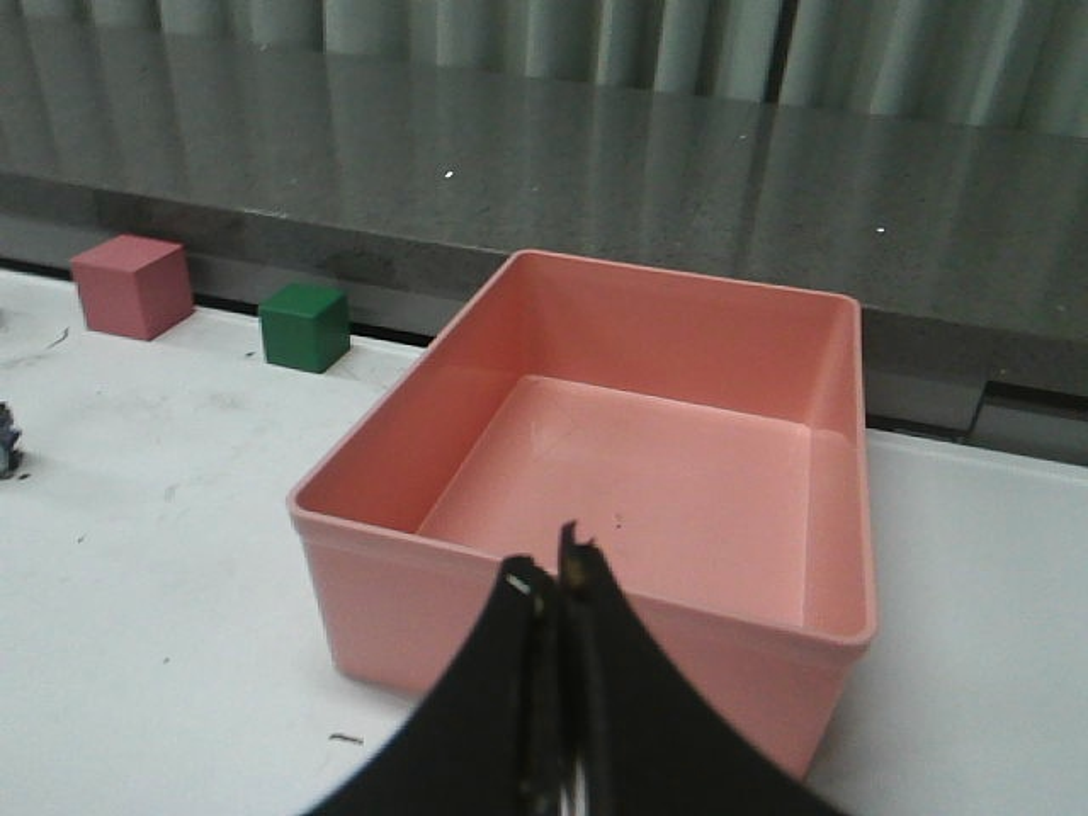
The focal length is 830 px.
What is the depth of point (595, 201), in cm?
73.2
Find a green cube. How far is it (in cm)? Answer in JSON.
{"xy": [303, 318], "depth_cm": 62.1}
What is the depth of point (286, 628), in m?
0.428
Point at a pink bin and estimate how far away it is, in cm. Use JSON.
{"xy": [677, 412], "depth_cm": 60.9}
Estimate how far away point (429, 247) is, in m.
0.634
